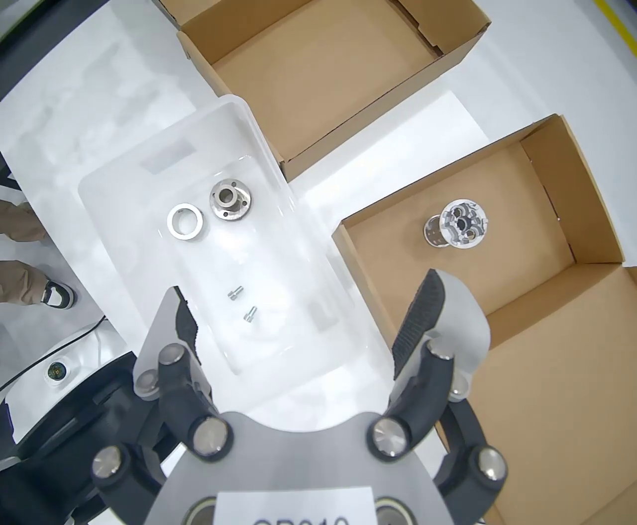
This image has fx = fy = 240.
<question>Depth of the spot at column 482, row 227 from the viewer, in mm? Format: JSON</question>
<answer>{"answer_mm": 276}</answer>
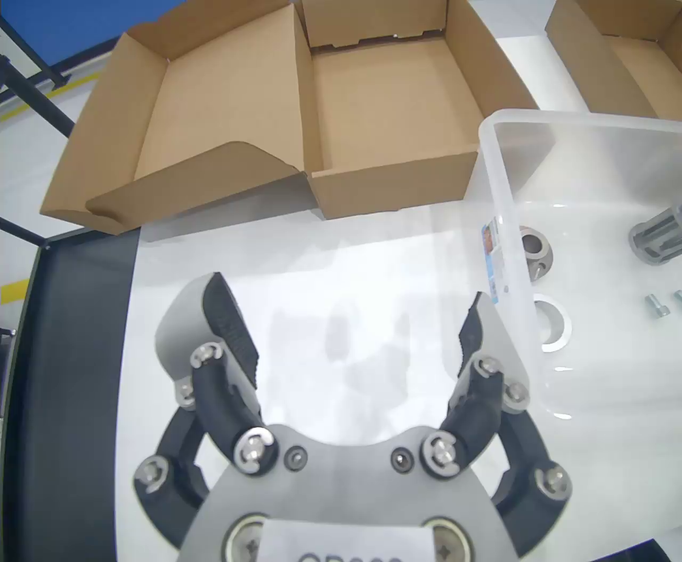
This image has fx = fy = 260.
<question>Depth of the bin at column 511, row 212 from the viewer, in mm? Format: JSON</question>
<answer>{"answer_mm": 158}</answer>
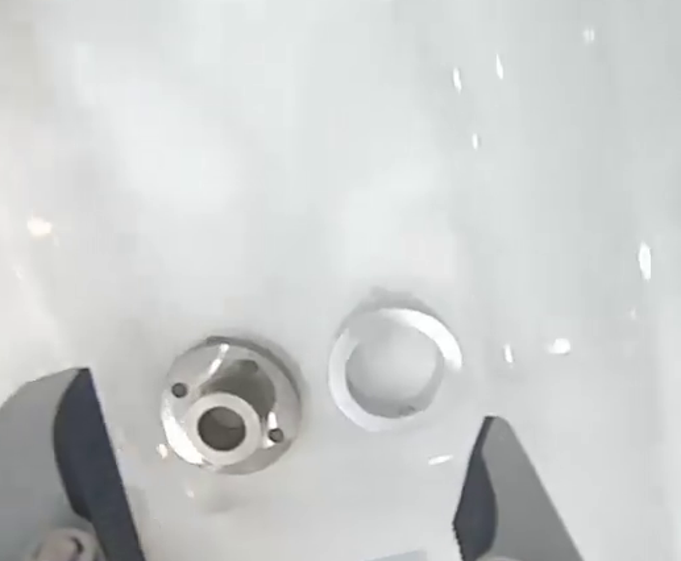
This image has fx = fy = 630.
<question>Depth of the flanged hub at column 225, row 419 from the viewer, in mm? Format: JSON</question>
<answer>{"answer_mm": 238}</answer>
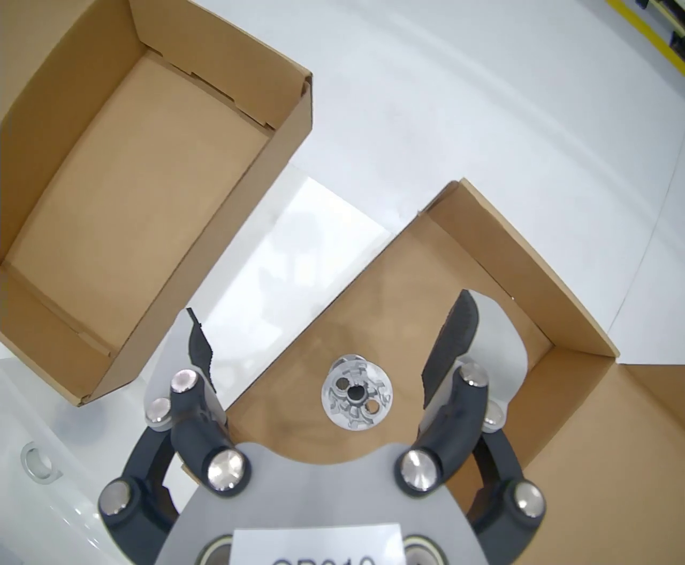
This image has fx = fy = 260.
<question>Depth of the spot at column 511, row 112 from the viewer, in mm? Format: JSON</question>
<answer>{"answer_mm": 292}</answer>
